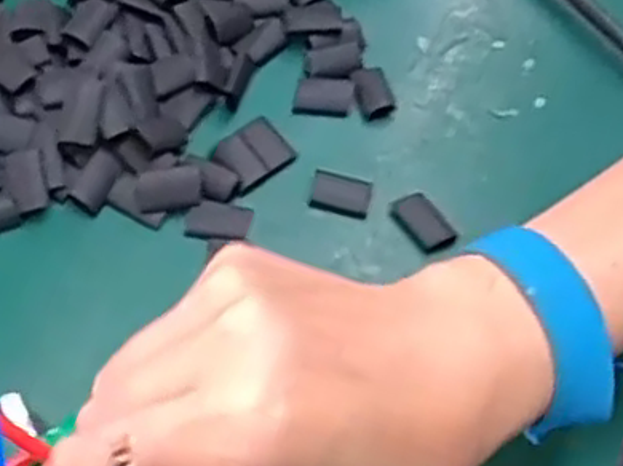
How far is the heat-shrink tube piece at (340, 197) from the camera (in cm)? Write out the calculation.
Opposite edges: (311, 187), (371, 202)
Actual size ≈ 2.5 cm
Size in the image = √((371 - 311)² + (202 - 187)²) = 62 px
Focal length ≈ 990 px
Depth = focal length × actual size / size in the image = 990 × 2.5 / 62 = 39.9 cm
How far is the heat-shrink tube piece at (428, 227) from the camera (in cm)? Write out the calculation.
Opposite edges: (401, 197), (446, 250)
Actual size ≈ 2.7 cm
Size in the image = √((446 - 401)² + (250 - 197)²) = 70 px
Depth = focal length × actual size / size in the image = 990 × 2.7 / 70 = 38.2 cm
